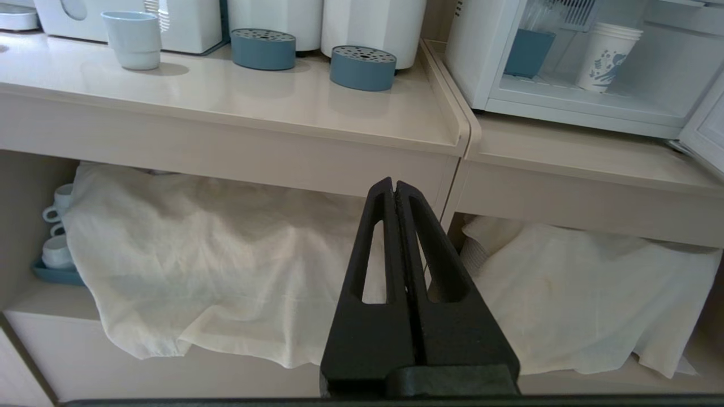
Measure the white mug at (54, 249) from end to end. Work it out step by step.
Actual span ≈ 7.0 cm
Endpoints: (51, 238), (59, 268)
Span in the image = sqrt((59 - 51)^2 + (268 - 238)^2) = 31 px
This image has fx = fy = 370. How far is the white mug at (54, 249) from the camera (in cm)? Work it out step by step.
Depth = focal length * actual span / span in the image = 370 * 7.0 / 31 = 83.5 cm
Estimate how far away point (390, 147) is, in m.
0.504
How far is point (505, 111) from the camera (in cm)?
60.5
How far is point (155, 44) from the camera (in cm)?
57.6
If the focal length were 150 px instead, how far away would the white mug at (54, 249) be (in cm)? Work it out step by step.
Depth = focal length * actual span / span in the image = 150 * 7.0 / 31 = 33.9 cm
